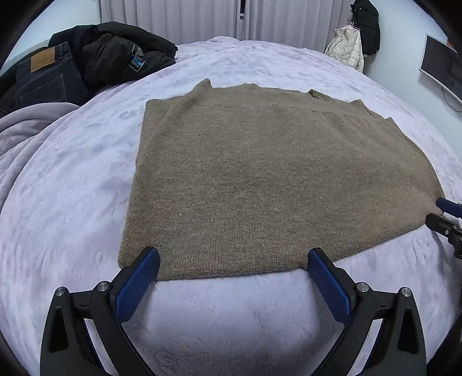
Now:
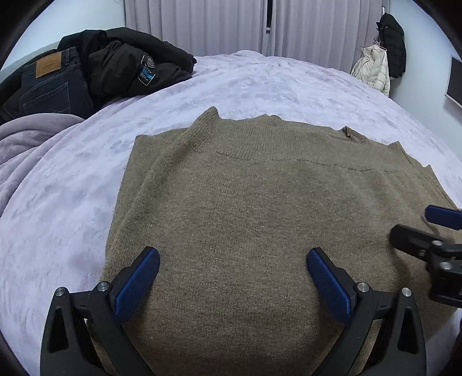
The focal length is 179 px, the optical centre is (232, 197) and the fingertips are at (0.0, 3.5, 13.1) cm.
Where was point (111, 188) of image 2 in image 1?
[131, 137]
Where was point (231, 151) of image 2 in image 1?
[224, 103]
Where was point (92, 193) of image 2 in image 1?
[113, 144]
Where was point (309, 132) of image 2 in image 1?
[281, 93]
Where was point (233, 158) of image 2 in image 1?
[225, 107]
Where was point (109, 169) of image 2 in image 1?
[124, 128]
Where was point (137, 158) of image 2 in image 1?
[151, 114]
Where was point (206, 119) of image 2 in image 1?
[202, 86]
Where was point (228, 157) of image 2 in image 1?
[223, 107]
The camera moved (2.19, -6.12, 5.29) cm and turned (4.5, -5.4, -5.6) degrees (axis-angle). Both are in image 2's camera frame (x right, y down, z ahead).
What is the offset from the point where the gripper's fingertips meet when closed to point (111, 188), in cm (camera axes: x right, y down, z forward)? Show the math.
In image 1: (131, 137)
Lens distortion: significant, but it mostly cancels in the depth
With the camera's turn undone = (131, 137) rotated by (-4.5, 5.4, 5.6) degrees = (159, 146)
Shift in x = 159 - 111 = 48 px
Pixels from centre = 159 - 232 = -73 px
Depth = (focal length * move right - pixels from centre * move ahead) / shift = (179 * 2.19 - (-73) * 5.29) / 48 = (392.01 - (-386.17)) / 48 = 778.18 / 48 = 16.2 cm
Right of the camera ≈ -13.1 cm
Down from the camera ≈ -0.9 cm
Offset = (right, down, depth) - fingertips = (-13.1, -0.9, 16.2) - (0.0, 3.5, 13.1) = (-13.1, -4.4, 3.1) cm
Between the fingers? no
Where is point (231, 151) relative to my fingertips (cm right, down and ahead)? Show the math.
In image 1: (224, 103)
Lens distortion: too large to triangulate
Estimated depth ≈ 16.8 cm
Right of the camera = (x - centre x) * depth / focal length = (231 - 232) * 16.8 / 179 = -0.1 cm
Down from the camera = (y - centre y) * depth / focal length = (151 - 197) * 16.8 / 179 = -4.3 cm
Offset = (right, down, depth) - fingertips = (-0.1, -4.3, 16.8) - (0.0, 3.5, 13.1) = (-0.1, -7.8, 3.7) cm
Between the fingers? no
